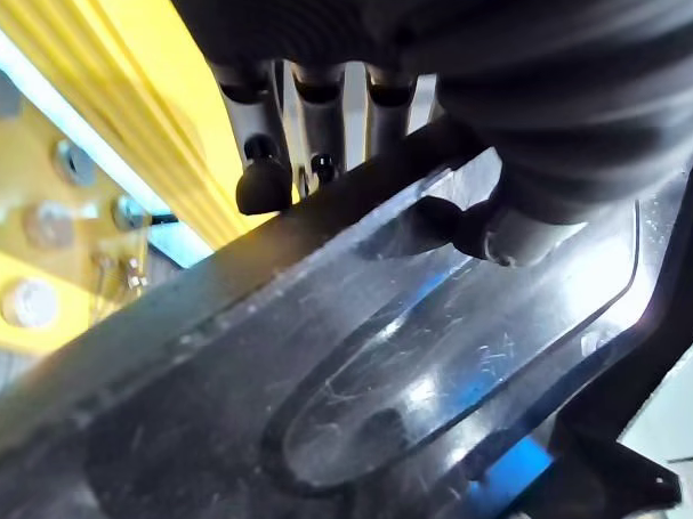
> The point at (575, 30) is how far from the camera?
approximately 4.4 cm
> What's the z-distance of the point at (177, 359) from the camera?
approximately 7.4 cm
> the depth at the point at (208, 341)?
approximately 7.9 cm
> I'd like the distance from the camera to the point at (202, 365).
approximately 8.5 cm
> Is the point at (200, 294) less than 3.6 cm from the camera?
no
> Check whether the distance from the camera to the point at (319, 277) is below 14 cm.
yes
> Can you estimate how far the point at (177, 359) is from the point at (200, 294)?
approximately 1.5 cm
